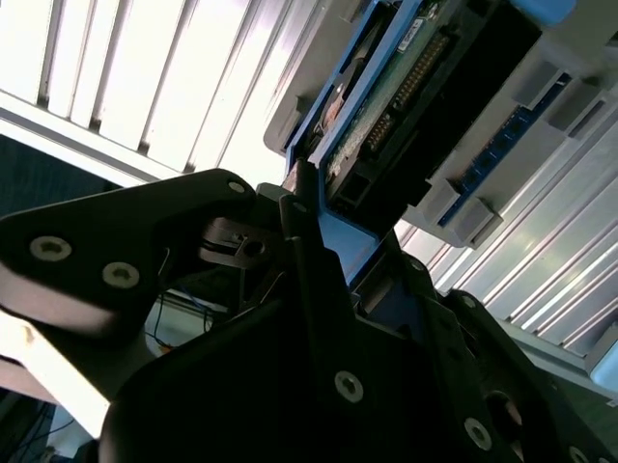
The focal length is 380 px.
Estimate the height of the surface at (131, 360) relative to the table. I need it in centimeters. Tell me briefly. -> Its height is 25.2 cm.
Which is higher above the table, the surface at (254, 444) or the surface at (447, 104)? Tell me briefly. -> It's the surface at (254, 444).
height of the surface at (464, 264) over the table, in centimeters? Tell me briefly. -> It's 0.0 cm up.
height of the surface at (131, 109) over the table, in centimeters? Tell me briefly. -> It's 0.0 cm up.
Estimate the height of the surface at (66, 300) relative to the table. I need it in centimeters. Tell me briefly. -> Its height is 25.1 cm.
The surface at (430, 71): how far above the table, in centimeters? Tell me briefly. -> It's 17.8 cm up.
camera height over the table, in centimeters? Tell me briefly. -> It's 29.9 cm up.
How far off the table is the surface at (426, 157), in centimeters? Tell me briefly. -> It's 18.2 cm up.
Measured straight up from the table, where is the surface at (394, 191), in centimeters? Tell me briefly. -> Its height is 18.1 cm.
